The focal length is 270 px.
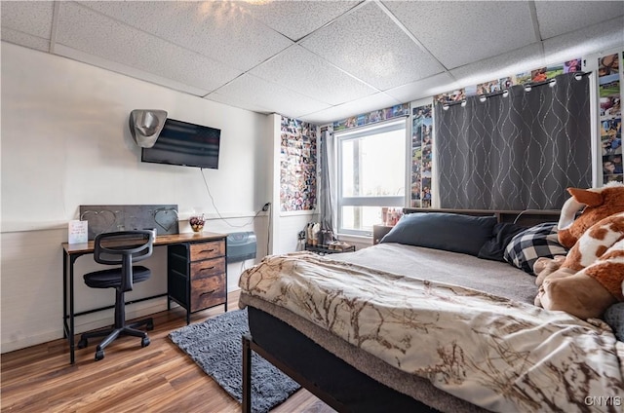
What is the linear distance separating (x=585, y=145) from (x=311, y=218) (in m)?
3.10

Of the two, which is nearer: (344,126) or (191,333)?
(191,333)

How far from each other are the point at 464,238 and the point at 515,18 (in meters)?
1.50

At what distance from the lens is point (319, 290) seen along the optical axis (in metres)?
1.00

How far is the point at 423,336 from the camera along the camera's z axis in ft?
2.28

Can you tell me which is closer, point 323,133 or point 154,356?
point 154,356

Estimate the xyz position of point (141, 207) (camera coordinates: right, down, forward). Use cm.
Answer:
(-167, 1, 261)

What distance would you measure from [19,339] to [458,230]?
3541 millimetres

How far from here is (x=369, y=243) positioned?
3.59 meters

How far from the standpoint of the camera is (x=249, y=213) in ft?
11.5

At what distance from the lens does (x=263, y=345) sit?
1302 millimetres

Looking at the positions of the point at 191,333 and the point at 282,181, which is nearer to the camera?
the point at 191,333

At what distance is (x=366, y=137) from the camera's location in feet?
12.5

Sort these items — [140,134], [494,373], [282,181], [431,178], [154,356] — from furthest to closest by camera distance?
[282,181]
[431,178]
[140,134]
[154,356]
[494,373]

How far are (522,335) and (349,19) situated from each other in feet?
6.16

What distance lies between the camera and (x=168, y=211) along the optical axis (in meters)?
2.79

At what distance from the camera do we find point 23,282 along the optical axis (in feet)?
6.78

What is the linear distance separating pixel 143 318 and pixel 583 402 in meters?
3.10

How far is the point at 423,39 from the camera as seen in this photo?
191 centimetres

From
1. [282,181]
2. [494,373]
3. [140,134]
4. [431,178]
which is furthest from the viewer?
[282,181]

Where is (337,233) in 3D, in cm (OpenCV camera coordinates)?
(39, 41, 402)

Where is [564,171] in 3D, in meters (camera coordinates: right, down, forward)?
(2.08, -0.29, 2.19)

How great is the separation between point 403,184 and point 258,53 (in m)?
2.23
